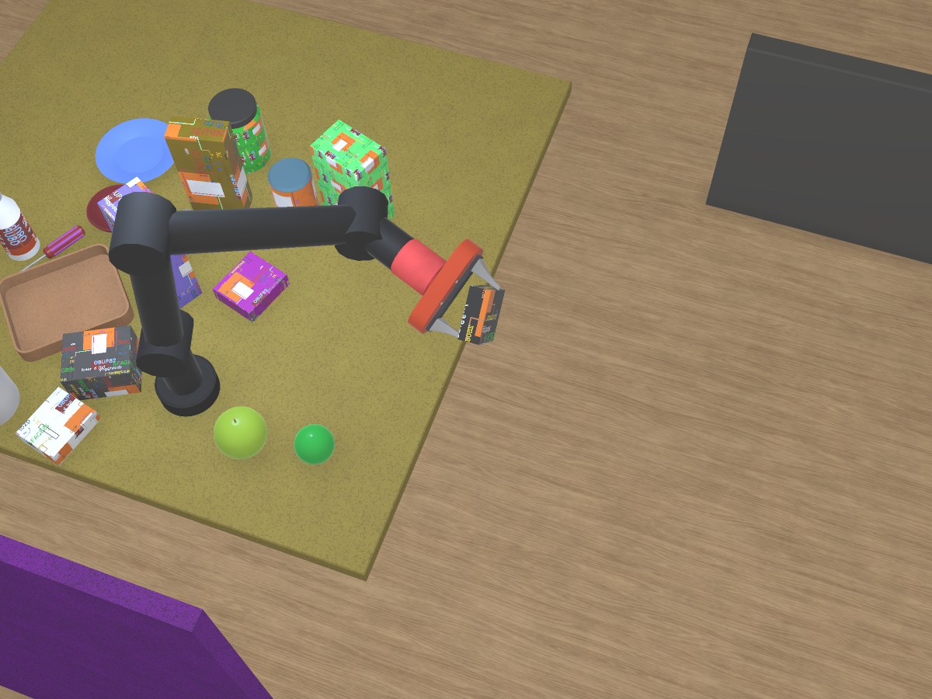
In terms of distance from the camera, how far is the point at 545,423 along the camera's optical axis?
2463mm

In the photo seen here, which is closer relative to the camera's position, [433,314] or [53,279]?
[433,314]

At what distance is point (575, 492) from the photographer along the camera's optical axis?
2381mm

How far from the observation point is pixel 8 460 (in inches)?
96.50

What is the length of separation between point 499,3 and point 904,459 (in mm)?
1648

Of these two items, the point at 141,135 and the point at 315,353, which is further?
the point at 141,135

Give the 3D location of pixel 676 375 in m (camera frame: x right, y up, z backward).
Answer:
(0.477, -0.059, -2.515)

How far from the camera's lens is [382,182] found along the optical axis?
1.683 m

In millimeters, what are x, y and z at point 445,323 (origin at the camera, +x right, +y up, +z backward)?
(-27, 34, -1447)

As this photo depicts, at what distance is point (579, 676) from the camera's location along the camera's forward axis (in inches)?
86.07

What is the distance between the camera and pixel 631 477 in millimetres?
2394

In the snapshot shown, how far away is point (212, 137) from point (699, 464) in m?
1.301

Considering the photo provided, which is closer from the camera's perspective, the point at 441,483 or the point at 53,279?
the point at 53,279

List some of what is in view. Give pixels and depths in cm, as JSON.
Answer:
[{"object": "ball", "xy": [314, 444], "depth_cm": 151.9}, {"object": "tray", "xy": [63, 300], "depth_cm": 170.7}]

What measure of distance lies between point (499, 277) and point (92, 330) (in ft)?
4.028

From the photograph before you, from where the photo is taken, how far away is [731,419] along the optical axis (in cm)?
245.6

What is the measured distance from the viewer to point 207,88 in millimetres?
1923

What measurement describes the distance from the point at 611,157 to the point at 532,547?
106.8 centimetres
